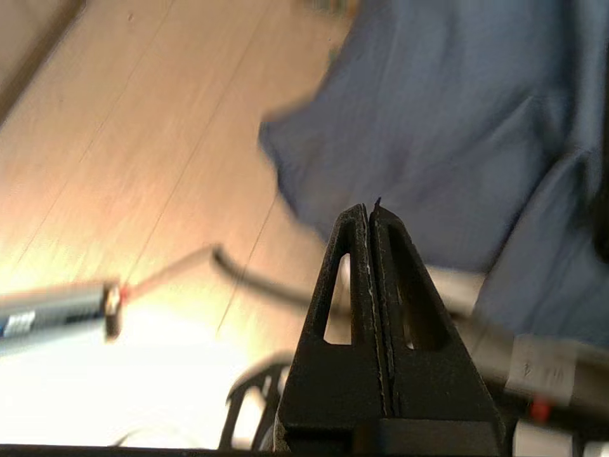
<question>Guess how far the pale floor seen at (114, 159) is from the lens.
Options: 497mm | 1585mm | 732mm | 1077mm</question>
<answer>1077mm</answer>
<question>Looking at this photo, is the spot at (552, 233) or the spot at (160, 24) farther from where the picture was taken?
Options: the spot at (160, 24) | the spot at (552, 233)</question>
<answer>the spot at (160, 24)</answer>
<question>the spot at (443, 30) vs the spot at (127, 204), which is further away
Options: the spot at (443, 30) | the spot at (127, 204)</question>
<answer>the spot at (127, 204)</answer>
